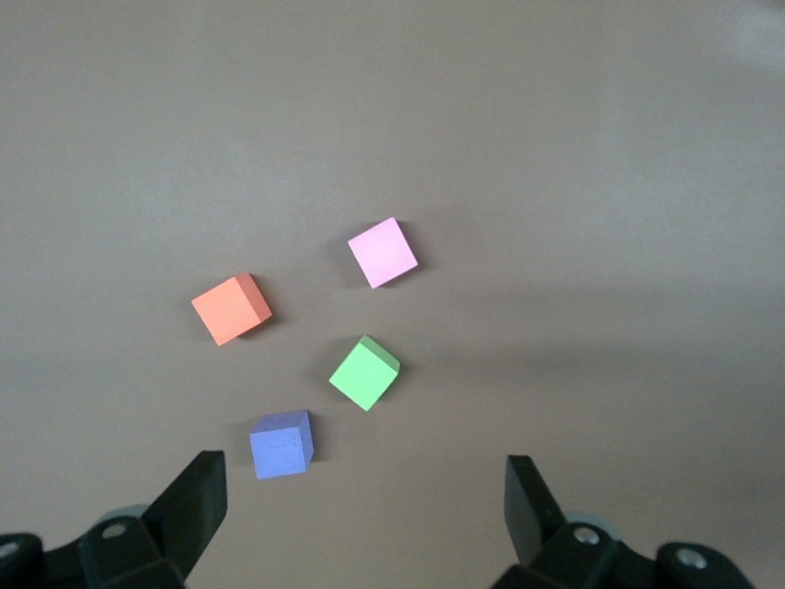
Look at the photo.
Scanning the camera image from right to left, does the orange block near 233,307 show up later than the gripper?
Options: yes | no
yes
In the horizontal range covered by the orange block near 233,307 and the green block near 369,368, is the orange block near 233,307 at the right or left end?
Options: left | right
left
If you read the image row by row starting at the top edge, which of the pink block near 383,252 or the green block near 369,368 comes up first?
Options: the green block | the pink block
the pink block
